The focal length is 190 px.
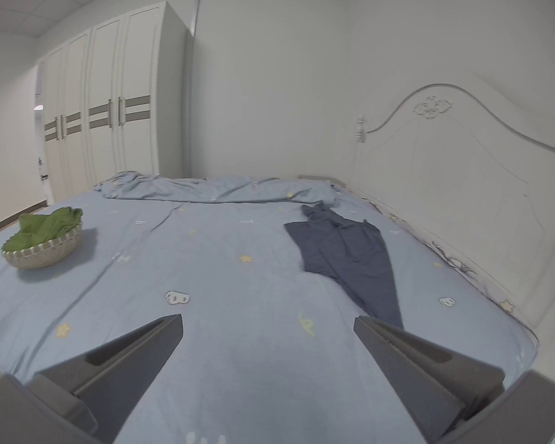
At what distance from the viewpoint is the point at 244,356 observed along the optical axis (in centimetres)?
23.1

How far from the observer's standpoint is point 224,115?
1657mm

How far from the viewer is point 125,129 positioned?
3.819 ft

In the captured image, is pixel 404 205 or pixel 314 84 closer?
pixel 404 205

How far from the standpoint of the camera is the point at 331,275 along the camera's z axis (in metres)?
0.425

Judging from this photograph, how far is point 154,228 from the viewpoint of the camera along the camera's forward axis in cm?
56.4

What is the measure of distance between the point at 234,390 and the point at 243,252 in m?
0.342

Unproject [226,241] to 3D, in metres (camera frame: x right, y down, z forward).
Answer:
(-0.150, 0.057, 0.542)

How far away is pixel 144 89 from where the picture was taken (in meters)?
1.066

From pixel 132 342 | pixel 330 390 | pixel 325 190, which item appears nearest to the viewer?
pixel 132 342

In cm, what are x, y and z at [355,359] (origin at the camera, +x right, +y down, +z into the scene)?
(12.2, 20.7, 23.6)

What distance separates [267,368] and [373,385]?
154 mm

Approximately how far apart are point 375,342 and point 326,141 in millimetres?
2011

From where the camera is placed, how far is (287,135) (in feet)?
5.843

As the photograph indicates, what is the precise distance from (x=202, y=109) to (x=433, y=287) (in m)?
2.101

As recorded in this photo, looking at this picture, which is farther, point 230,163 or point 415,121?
point 230,163

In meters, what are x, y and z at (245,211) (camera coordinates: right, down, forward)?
(-0.135, -0.046, 0.798)

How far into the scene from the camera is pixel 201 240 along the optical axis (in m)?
0.530

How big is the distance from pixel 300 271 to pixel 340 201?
2.463ft

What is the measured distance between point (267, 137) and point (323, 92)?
0.722 m

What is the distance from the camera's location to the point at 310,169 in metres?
1.924

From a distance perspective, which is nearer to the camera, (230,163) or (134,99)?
(134,99)

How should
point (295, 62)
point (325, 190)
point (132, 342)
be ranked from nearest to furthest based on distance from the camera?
point (132, 342), point (325, 190), point (295, 62)
